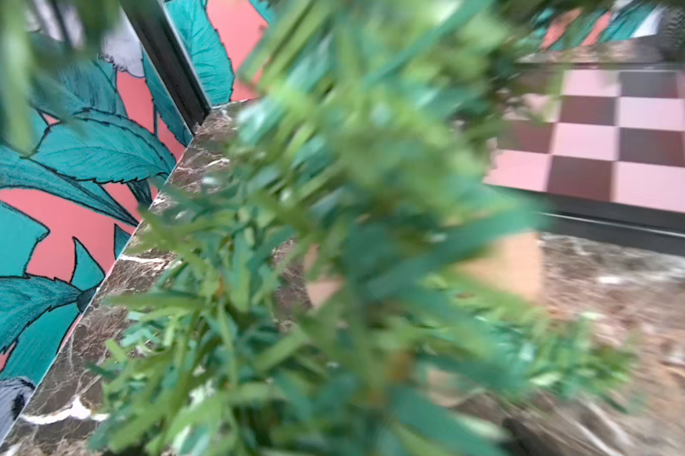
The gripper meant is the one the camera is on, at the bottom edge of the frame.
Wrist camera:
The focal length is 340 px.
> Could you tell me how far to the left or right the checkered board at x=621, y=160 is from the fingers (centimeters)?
Right 16.6 centimeters.
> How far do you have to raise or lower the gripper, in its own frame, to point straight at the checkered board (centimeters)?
Up 4.1 centimeters.
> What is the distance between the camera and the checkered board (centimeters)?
19.2 centimeters.
